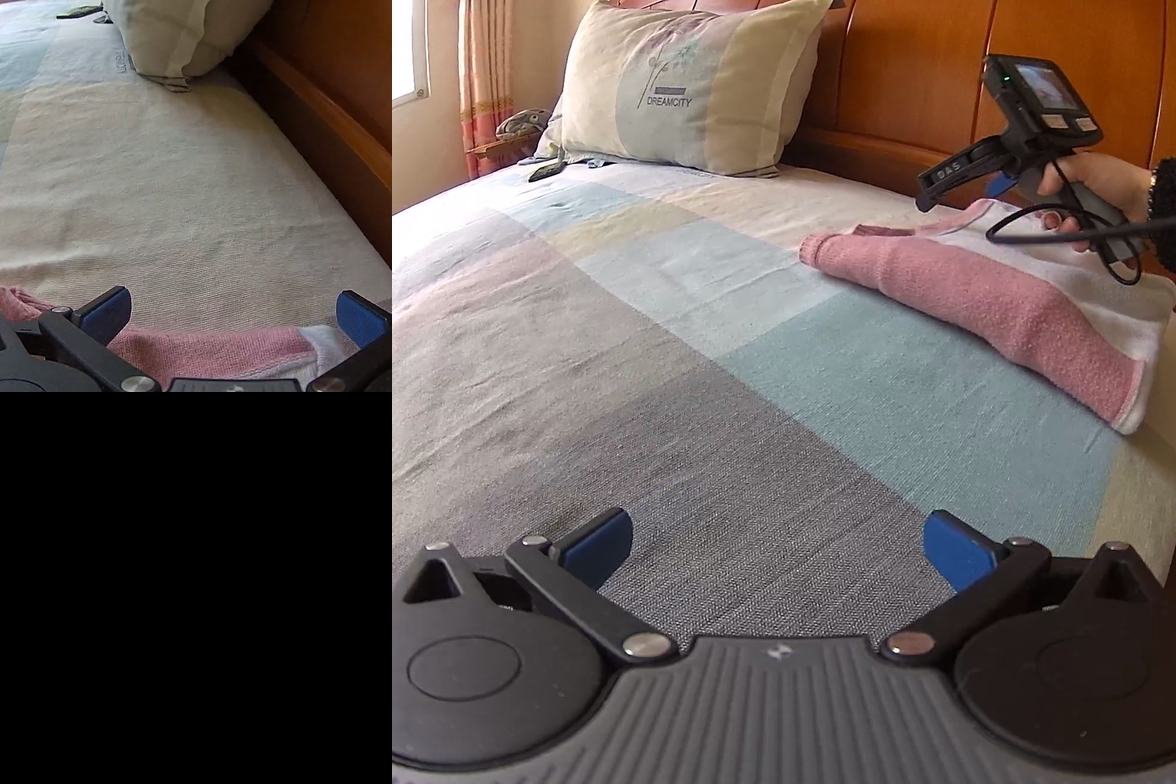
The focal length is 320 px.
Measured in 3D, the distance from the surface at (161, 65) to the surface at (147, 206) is 253 mm.
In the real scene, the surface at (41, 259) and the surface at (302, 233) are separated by 204 mm, point to point.
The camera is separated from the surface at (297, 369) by 118 mm.
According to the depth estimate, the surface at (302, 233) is 258 mm from the camera.
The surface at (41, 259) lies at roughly 206 mm from the camera.
